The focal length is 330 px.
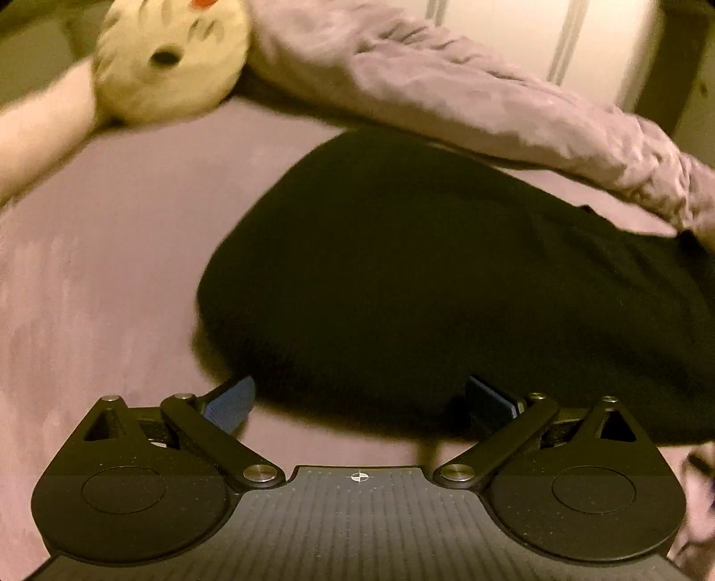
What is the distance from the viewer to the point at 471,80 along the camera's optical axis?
16.80 inches

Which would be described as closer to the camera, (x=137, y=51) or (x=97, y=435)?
(x=97, y=435)

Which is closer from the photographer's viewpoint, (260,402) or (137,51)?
(260,402)

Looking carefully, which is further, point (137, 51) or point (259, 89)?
point (259, 89)

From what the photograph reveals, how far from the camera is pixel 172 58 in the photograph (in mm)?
346

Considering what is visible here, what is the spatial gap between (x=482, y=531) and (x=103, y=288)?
254 mm

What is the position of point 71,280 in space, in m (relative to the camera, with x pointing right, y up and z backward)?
(-0.221, 0.011, -0.186)

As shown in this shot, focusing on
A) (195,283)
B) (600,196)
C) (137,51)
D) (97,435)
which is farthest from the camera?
(600,196)

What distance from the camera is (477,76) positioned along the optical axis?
439mm

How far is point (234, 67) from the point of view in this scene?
0.428 m

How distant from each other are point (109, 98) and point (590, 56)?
2.287 metres

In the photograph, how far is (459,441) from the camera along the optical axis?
159 millimetres

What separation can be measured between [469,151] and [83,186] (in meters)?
0.524

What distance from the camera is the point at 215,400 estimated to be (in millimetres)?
100

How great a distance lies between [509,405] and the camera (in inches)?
3.83

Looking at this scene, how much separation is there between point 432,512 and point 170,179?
36.3cm

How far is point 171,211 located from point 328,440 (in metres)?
0.237

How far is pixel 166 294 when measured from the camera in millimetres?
196

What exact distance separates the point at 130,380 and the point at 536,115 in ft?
1.904

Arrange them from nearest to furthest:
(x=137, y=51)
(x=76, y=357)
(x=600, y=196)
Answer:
(x=76, y=357) → (x=137, y=51) → (x=600, y=196)

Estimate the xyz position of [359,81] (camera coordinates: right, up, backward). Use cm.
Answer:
(0.0, 29.3, -39.2)

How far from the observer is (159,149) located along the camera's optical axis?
0.344 meters

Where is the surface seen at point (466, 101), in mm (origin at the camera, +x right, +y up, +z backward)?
(154, 279, -407)
